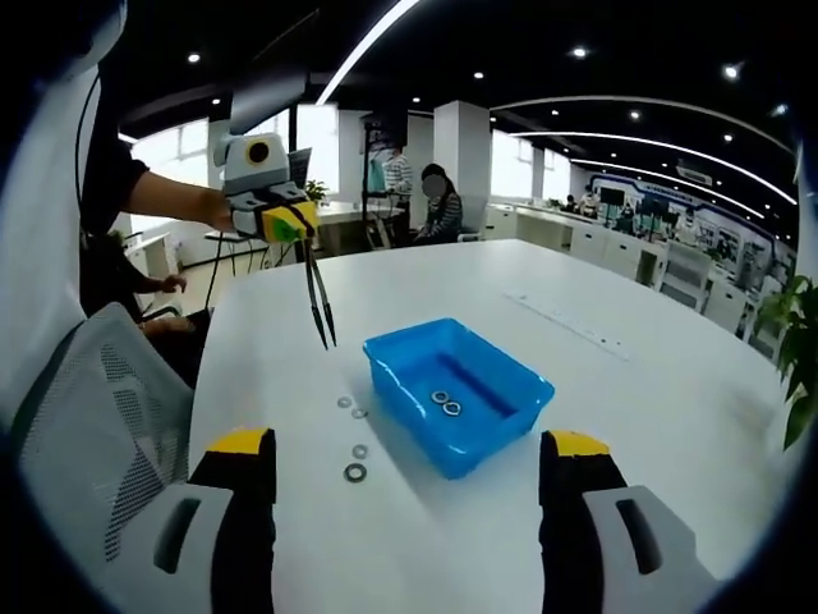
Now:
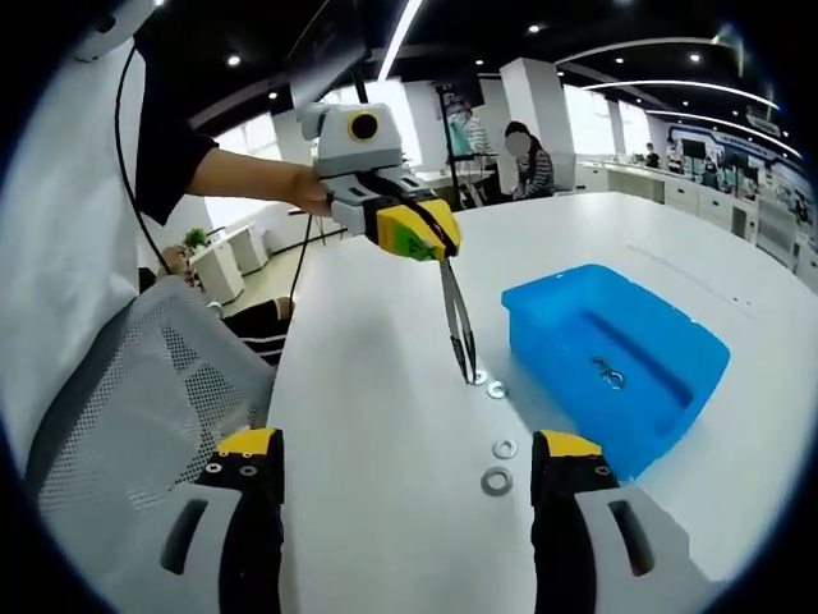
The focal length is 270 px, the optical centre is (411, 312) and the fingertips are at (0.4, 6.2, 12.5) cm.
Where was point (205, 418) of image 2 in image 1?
[138, 427]
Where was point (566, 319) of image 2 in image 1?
[420, 361]
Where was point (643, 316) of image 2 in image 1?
[484, 361]
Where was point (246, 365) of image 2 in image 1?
[169, 384]
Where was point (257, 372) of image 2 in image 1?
[178, 391]
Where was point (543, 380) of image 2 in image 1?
[392, 408]
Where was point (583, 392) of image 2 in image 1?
[420, 418]
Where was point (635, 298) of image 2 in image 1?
[478, 347]
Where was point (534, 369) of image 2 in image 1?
[386, 400]
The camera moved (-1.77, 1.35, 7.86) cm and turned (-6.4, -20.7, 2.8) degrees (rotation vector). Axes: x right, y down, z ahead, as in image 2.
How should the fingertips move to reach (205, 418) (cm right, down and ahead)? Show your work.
Match in image 1: (138, 427)
Lens distortion: too large to triangulate
Depth by eye: about 17.9 cm
Right of the camera: about -18.8 cm
Down from the camera: about 9.7 cm
From the fingertips = (right, down, depth) - fingertips = (-18.8, 9.7, 17.9) - (0.4, 6.2, 12.5) = (-19.2, 3.5, 5.4) cm
Between the fingers? no
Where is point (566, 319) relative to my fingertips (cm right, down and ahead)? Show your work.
Match in image 1: (420, 361)
Lens distortion: too large to triangulate
Depth by eye: about 22.8 cm
Right of the camera: about 14.9 cm
Down from the camera: about 0.6 cm
From the fingertips = (right, down, depth) - fingertips = (14.9, 0.6, 22.8) - (0.4, 6.2, 12.5) = (14.5, -5.6, 10.3) cm
Between the fingers? no
